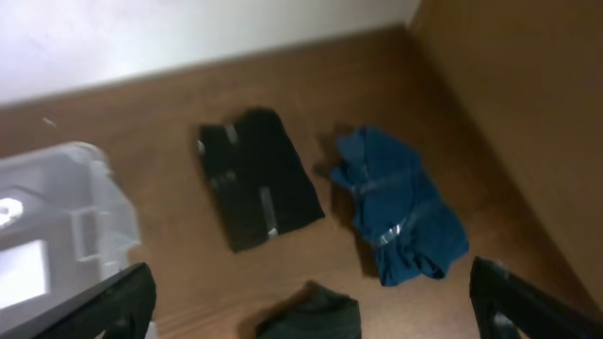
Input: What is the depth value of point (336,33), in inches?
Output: ~23.9 in
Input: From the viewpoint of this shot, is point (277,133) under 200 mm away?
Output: no
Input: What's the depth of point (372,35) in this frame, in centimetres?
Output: ~61.9 cm
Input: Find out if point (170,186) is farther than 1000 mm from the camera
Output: no
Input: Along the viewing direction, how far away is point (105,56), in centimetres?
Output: ~47.8 cm
